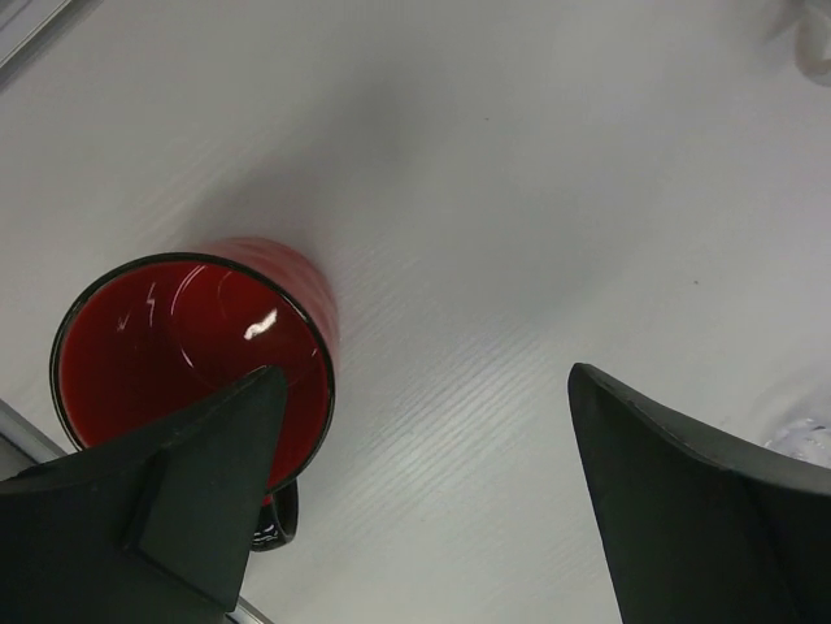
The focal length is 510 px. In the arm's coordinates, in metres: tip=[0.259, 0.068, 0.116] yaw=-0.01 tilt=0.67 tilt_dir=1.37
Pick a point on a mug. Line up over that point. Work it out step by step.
Mug: pixel (177, 324)
Spot straight below the gripper: (397, 306)
Offset right in the image: about -0.105 m
Offset up in the image: about -0.005 m
Image right, in the arm's axes = (cos(yaw), sin(yaw)) = (cos(-0.01), sin(-0.01)) = (1.000, -0.010)
Image up, in the arm's axes = (-sin(yaw), cos(yaw)) = (0.010, 1.000)
Move = offset right * image right + offset up * image up = -0.105 * (1.000, -0.010) + (-0.005) * (0.010, 1.000) = (-0.105, -0.004) m
New position = tip + move = (0.259, 0.068) + (-0.105, -0.004) = (0.154, 0.064) m
Length of the move = sqrt((-0.105)^2 + (-0.004)^2) = 0.105 m
Lined up before the move (within 0.02 m)? 0.105 >= 0.02, so no
